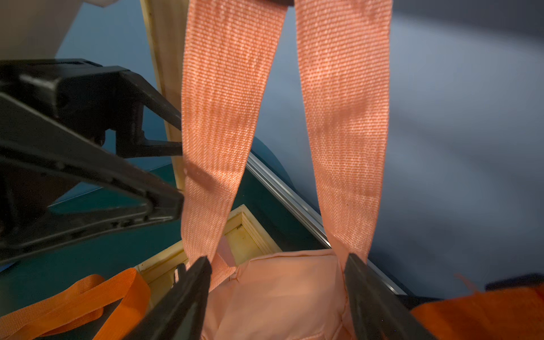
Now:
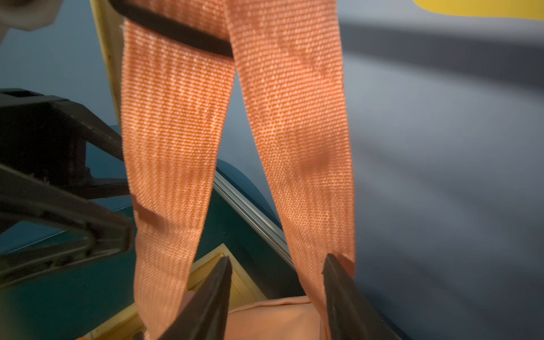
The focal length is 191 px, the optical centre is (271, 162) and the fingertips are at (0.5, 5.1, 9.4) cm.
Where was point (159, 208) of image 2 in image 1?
[208, 151]
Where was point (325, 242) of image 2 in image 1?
[354, 186]
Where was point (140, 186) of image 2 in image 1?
[195, 129]
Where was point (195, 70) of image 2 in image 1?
[249, 19]
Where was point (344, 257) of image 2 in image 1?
[371, 200]
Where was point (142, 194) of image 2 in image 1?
[195, 138]
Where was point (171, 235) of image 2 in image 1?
[216, 177]
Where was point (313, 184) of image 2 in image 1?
[349, 130]
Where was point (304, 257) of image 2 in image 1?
[331, 201]
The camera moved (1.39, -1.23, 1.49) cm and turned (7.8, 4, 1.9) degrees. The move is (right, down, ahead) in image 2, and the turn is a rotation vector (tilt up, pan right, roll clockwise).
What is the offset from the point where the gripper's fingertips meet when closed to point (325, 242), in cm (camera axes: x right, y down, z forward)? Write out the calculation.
Match in image 1: (354, 186)
Lens distortion: small, but non-square pixels can throw off triangulation
Depth by eye ≈ 9.5 cm
Right of the camera ≈ 2.7 cm
Down from the camera ≈ 3.8 cm
Offset = (right, down, depth) - fingertips = (2.7, 3.8, 9.5) - (0.5, 5.1, 9.4) = (2.2, -1.3, 0.1) cm
Between the fingers? maybe
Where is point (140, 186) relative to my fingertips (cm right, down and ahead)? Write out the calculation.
Match in image 1: (195, 129)
Lens distortion: small
Corrected for the turn = (195, 129) rotated by (-7.8, -4, -1.9) degrees = (180, 158)
Disparity in x = 180 - 140 = 40 px
Pixels from centre = 180 - 271 = -91 px
Depth = (focal length * move right - pixels from centre * move ahead) / disparity = (191 * 1.39 - (-91) * 1.49) / 40 = (265.49 - (-135.59)) / 40 = 401.08 / 40 = 10.0 cm
Right of the camera = (x - centre x) * depth / focal length = (140 - 271) * 10.0 / 191 = -6.9 cm
Down from the camera = (y - centre y) * depth / focal length = (186 - 162) * 10.0 / 191 = 1.3 cm
Offset = (right, down, depth) - fingertips = (-6.9, 1.3, 10.0) - (0.5, 5.1, 9.4) = (-7.4, -3.8, 0.6) cm
Between the fingers? no
